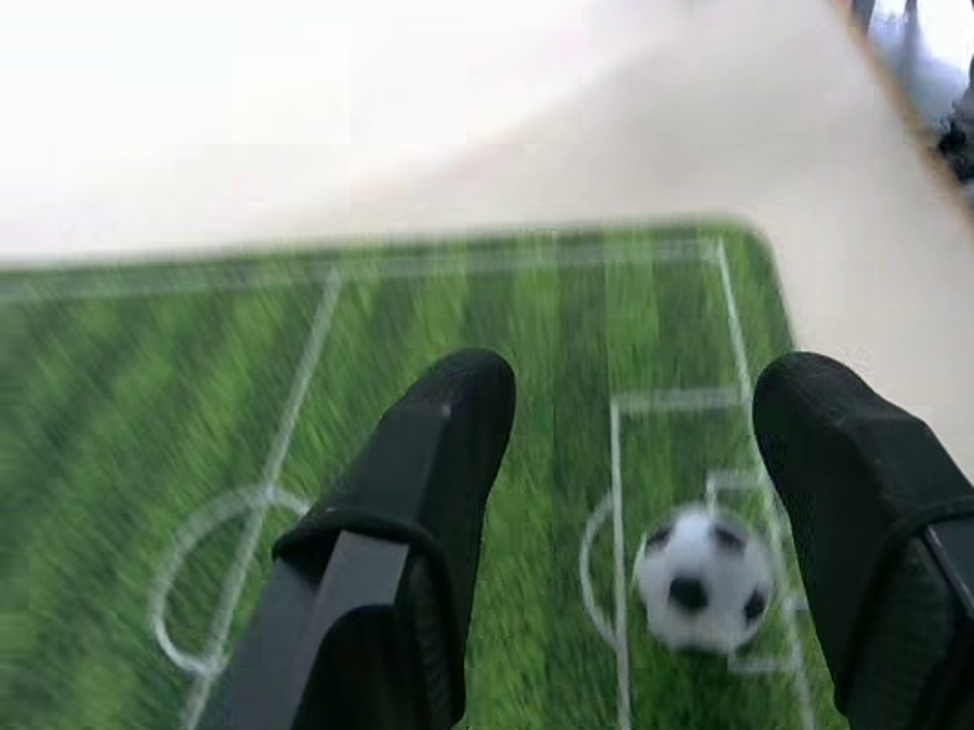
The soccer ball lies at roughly 12.0 centimetres from the camera.
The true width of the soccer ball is 2.3 centimetres.
